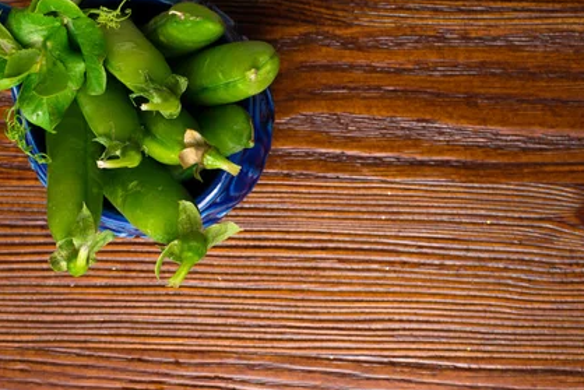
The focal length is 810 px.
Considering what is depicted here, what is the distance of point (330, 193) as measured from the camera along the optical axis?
2.20 ft

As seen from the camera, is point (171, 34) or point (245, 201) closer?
point (171, 34)

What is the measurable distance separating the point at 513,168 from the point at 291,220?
188mm

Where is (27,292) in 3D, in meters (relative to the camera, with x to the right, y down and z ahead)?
(-0.23, 0.08, 0.69)

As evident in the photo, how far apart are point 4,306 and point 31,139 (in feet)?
0.81

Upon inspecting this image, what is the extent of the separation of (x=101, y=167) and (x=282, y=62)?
24 centimetres

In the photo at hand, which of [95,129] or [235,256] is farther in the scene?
[235,256]

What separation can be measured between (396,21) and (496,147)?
0.13 meters

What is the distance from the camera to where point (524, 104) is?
668 mm

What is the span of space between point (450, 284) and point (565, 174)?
5.2 inches

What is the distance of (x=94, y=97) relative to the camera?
471 mm

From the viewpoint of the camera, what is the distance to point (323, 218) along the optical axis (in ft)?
2.22

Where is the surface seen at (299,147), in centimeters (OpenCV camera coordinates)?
(1, -4, 67)

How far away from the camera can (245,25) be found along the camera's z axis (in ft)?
2.15

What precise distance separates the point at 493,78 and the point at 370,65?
0.10 m

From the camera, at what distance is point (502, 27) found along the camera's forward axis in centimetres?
66

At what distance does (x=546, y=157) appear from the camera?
26.5 inches

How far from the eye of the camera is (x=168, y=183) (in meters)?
0.48

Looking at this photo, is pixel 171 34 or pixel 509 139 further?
pixel 509 139

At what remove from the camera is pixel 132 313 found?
27.0 inches

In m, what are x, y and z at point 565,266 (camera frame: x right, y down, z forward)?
(0.23, 0.06, 0.69)
